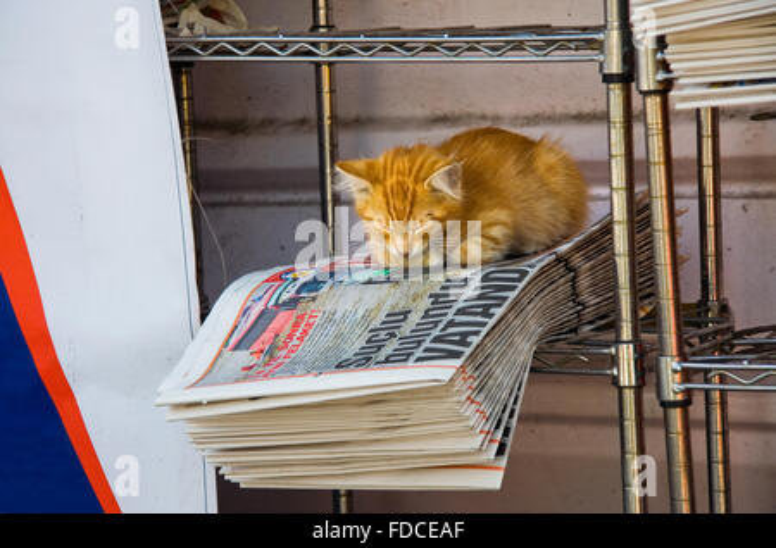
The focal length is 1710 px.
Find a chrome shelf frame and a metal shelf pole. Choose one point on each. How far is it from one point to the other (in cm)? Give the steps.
Chrome shelf frame: pixel (399, 45), depth ≈ 165.0 cm
Metal shelf pole: pixel (666, 281), depth ≈ 150.1 cm
Offset in the image plane ≈ 32.6 cm
Depth offset = 165.0 - 150.1 = 14.9 cm
Total distance = √(offset in the image plane² + depth offset²) = √(32.6² + 14.9²) = 35.8 cm
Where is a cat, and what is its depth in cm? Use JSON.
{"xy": [466, 193], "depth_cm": 174.0}
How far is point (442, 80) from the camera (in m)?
2.04
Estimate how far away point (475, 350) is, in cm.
140.8
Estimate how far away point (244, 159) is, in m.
2.12
